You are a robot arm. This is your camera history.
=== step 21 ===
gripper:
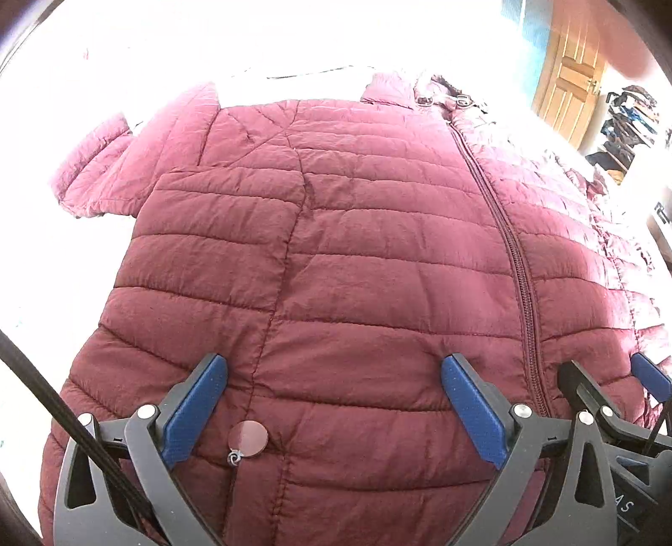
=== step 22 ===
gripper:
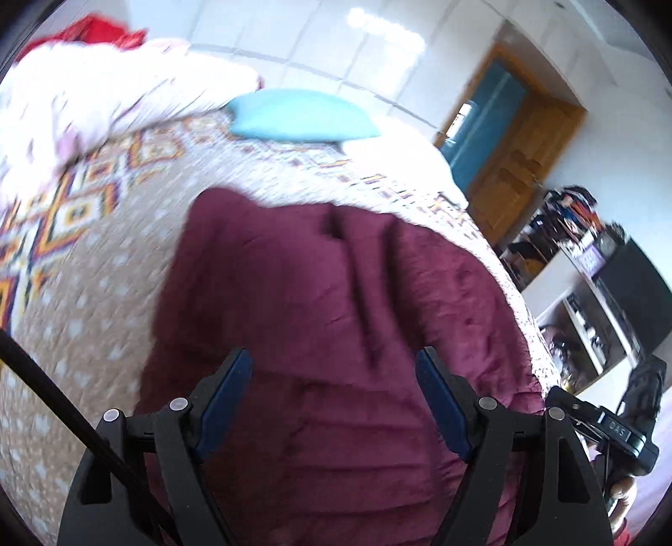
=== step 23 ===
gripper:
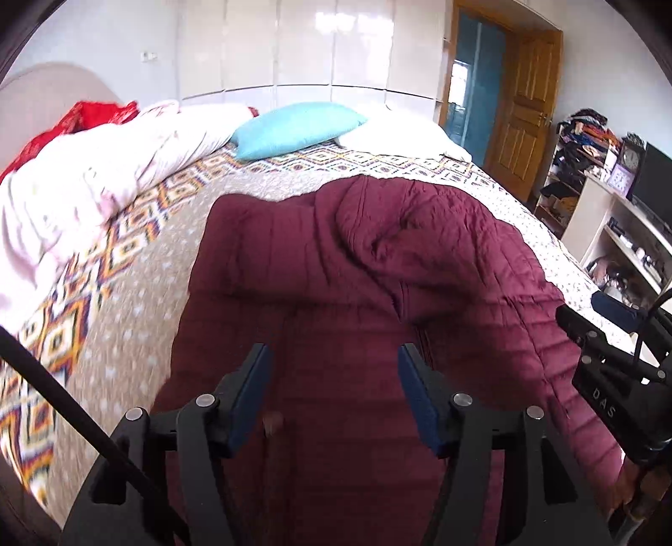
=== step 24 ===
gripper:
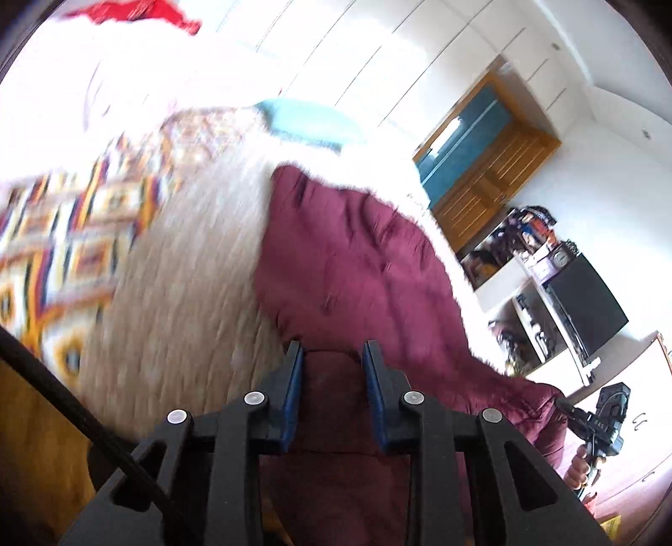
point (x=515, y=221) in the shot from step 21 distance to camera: 15.8 cm
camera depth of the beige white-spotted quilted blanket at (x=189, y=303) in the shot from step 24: 26.5 cm
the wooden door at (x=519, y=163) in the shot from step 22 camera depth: 219.8 cm
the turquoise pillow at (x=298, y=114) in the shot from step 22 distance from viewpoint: 61.2 cm
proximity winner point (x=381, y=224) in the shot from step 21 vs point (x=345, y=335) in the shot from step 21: point (x=345, y=335) in the shot from step 21
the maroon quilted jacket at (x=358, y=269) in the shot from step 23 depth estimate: 26.1 cm
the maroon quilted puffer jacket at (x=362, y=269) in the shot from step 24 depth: 47.1 cm
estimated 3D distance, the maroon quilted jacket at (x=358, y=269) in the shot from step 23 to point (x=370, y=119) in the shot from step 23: 73.4 cm
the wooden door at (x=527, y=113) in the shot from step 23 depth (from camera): 180.0 cm
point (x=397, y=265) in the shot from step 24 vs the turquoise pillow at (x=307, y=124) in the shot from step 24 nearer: point (x=397, y=265) in the shot from step 24
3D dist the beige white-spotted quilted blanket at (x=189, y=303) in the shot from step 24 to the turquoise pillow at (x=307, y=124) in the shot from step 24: 84.0 cm
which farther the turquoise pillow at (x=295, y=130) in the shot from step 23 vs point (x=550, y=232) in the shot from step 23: the turquoise pillow at (x=295, y=130) in the shot from step 23
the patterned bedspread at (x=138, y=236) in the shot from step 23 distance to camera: 40.9 cm
